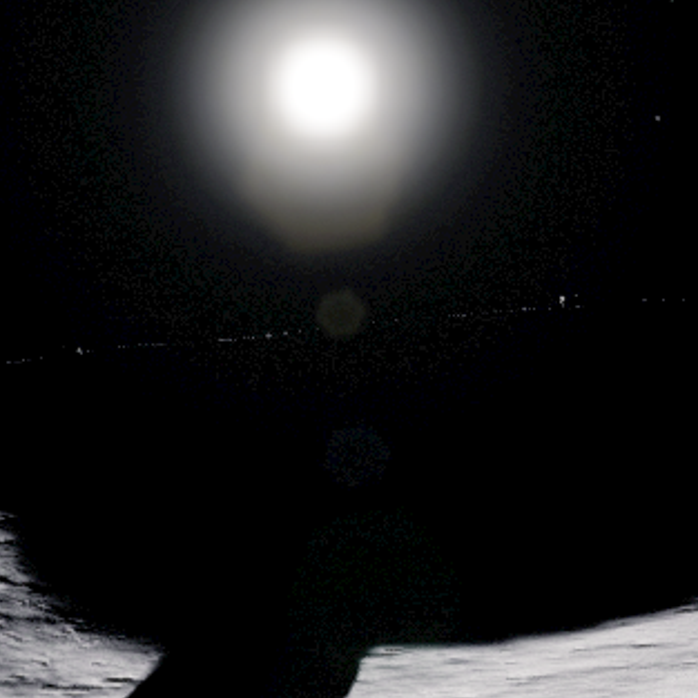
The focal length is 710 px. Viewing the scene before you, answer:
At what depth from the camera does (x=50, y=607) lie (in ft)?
70.4

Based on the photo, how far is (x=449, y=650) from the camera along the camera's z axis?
54.1 feet

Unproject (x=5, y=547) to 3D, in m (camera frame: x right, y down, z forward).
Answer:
(-13.57, 7.99, 27.85)

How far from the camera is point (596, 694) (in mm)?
12034

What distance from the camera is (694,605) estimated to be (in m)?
17.4

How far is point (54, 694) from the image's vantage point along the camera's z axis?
48.1 feet

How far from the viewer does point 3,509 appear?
33550mm

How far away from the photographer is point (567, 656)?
1493cm

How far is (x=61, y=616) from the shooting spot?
2072 centimetres

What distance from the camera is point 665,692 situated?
1159 cm
